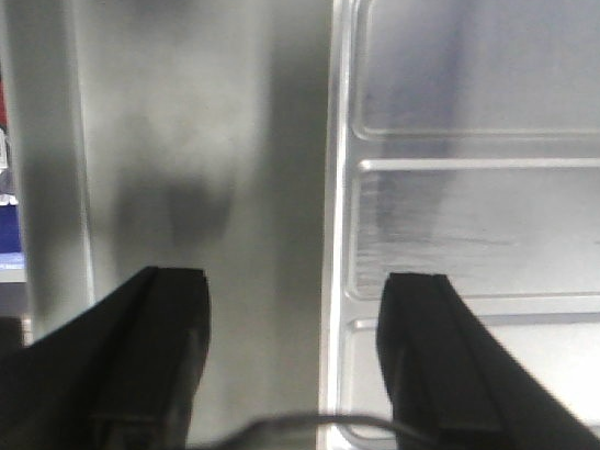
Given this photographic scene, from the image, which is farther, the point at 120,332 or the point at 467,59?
the point at 467,59

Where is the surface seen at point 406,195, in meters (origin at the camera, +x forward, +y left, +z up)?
(0.134, -0.026, 0.007)

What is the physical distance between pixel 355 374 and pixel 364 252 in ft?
0.114

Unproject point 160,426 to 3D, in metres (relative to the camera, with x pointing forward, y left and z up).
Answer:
(0.077, 0.019, -0.028)

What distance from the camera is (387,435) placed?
0.169m

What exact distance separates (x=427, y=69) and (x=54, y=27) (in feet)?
0.277

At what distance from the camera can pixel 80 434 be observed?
74 mm

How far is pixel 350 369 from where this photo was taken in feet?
0.485

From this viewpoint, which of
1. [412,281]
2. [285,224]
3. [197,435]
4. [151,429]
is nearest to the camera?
[151,429]

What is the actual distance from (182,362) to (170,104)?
0.065 meters

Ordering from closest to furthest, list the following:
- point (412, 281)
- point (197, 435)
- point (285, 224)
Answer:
1. point (412, 281)
2. point (285, 224)
3. point (197, 435)

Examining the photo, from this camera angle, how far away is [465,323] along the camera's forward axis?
9.9 centimetres

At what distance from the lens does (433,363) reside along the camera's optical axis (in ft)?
0.287

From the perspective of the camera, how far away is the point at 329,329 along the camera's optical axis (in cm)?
14.3

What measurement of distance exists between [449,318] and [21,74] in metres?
0.104

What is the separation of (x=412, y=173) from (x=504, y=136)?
2.4 cm

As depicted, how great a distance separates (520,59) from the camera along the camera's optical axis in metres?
0.127

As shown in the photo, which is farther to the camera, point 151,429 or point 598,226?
point 598,226

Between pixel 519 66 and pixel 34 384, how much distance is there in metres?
0.117

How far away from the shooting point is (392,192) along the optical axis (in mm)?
133

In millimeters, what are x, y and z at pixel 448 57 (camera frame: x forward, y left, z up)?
(125, -34, 39)

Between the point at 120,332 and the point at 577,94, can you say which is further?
the point at 577,94

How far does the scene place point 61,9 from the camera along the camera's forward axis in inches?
4.62
